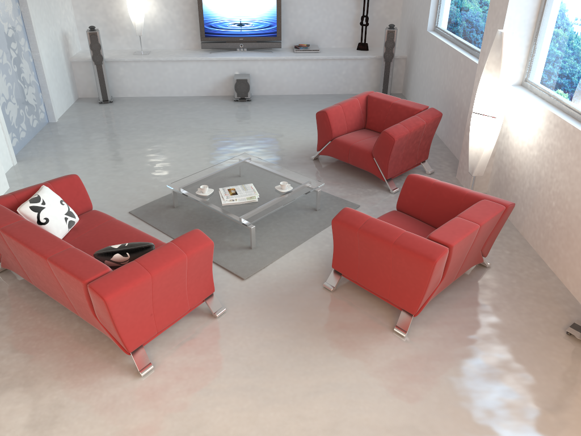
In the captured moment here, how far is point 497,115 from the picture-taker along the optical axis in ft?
15.1

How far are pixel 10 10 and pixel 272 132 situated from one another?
3656 mm

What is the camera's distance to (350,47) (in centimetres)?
889

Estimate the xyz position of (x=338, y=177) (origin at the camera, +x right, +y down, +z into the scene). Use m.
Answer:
(0.56, -0.47, 5.88)

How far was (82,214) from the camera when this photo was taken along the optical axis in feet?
14.3

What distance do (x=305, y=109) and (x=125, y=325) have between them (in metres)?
5.50

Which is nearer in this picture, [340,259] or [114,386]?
[114,386]

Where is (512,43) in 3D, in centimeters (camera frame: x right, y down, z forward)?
(192, -151, 436)

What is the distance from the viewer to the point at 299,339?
363 centimetres

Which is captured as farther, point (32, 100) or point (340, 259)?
point (32, 100)

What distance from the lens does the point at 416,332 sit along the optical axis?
3.69 m

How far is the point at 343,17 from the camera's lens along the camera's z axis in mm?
8634

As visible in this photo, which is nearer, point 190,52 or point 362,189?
point 362,189

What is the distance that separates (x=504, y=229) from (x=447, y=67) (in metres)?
2.69

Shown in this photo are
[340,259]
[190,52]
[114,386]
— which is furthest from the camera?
[190,52]

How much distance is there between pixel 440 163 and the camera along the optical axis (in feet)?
20.5

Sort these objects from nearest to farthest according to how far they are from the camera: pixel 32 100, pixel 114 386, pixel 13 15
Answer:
pixel 114 386, pixel 13 15, pixel 32 100

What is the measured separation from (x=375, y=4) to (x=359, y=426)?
24.5ft

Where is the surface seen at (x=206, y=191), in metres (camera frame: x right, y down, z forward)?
(-0.81, -0.26, 4.90)

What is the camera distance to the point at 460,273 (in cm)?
394

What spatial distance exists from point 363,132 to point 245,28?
352 centimetres

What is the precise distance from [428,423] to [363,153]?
325 cm

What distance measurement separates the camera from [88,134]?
23.1ft
